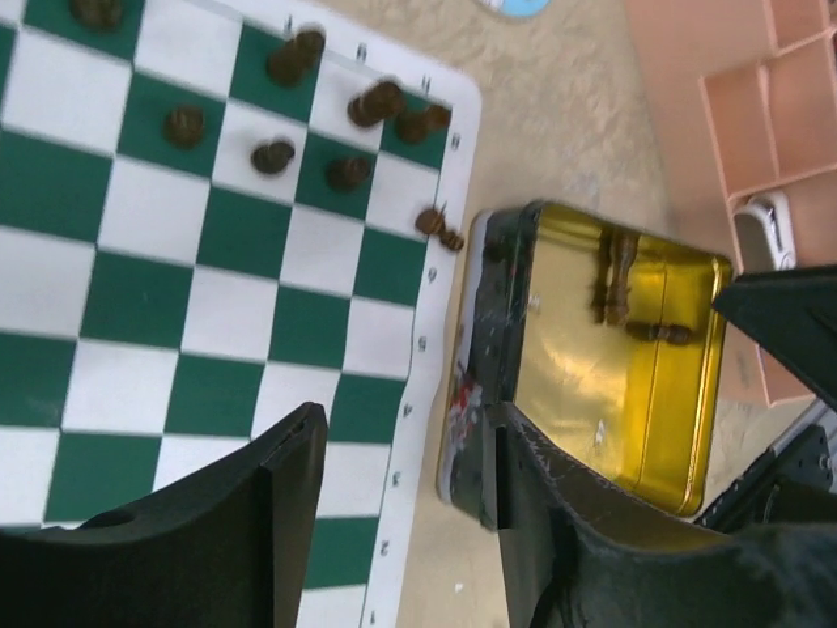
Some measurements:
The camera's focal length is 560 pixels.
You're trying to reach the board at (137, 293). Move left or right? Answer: Should be left.
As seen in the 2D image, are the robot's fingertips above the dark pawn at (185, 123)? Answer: No.
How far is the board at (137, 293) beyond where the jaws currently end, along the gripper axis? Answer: That'd be 8.1 centimetres.
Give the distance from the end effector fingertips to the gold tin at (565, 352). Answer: Looks like 22.5 centimetres.
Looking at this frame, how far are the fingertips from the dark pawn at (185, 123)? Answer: My estimate: 15.3 centimetres.
